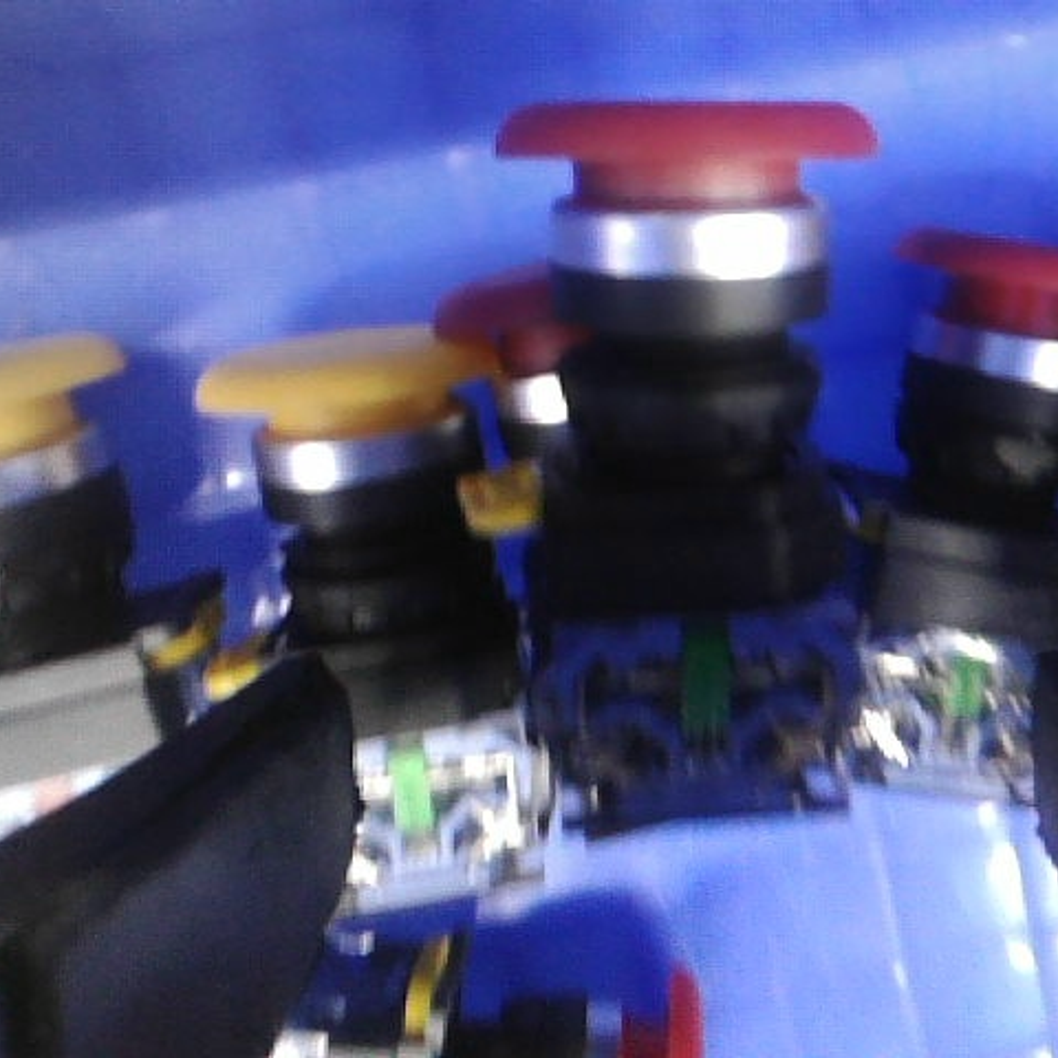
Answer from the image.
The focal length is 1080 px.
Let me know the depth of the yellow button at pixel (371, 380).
13.7 cm
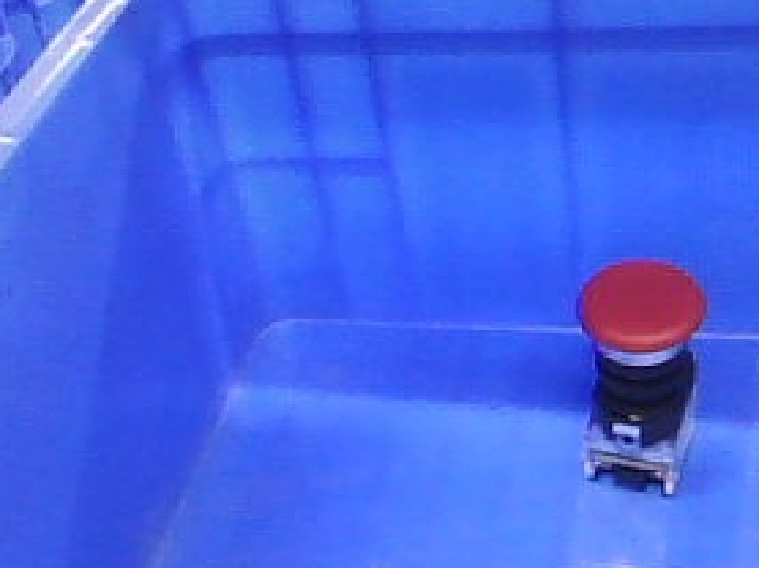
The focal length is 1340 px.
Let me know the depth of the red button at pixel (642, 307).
40.8 cm
